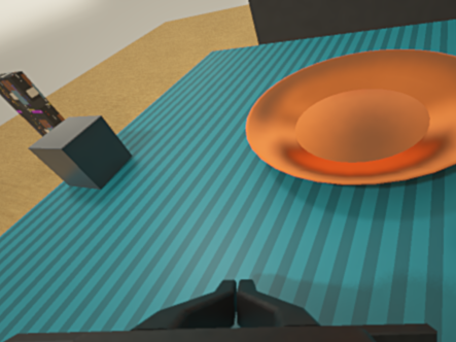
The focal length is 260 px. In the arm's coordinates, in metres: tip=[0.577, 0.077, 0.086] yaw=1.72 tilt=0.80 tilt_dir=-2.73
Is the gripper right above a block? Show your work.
Block: pixel (82, 151)
Going straight down, the gripper lands at: (245, 306)
Offset right in the picture ≈ -0.154 m
Offset up in the picture ≈ 0.151 m
Picture right, in the arm's axes = (cos(yaw), sin(yaw)) = (cos(1.72), sin(1.72)) = (-0.149, 0.989)
Picture up, in the arm's axes = (-sin(yaw), cos(yaw)) = (-0.989, -0.149)
Move = offset right × picture right + offset up × picture up = -0.154 × (-0.149, 0.989) + 0.151 × (-0.989, -0.149) = (-0.126, -0.175) m
New position = tip + move = (0.577, 0.077) + (-0.126, -0.175) = (0.451, -0.098) m
Length of the move = √((-0.126)² + (-0.175)²) = 0.216 m
Lined up (within 0.02 m)? 0.216 ≥ 0.02, so no
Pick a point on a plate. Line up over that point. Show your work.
Plate: pixel (377, 116)
Going straight down, the gripper lands at: (245, 306)
Offset right in the picture ≈ 0.121 m
Offset up in the picture ≈ 0.150 m
Picture right, in the arm's axes = (cos(yaw), sin(yaw)) = (cos(1.72), sin(1.72)) = (-0.149, 0.989)
Picture up, in the arm's axes = (-sin(yaw), cos(yaw)) = (-0.989, -0.149)
Move = offset right × picture right + offset up × picture up = 0.121 × (-0.149, 0.989) + 0.150 × (-0.989, -0.149) = (-0.166, 0.097) m
New position = tip + move = (0.577, 0.077) + (-0.166, 0.097) = (0.411, 0.174) m
Length of the move = √((-0.166)² + 0.097²) = 0.192 m
Lined up before the move (within 0.02 m)? 0.192 ≥ 0.02, so no
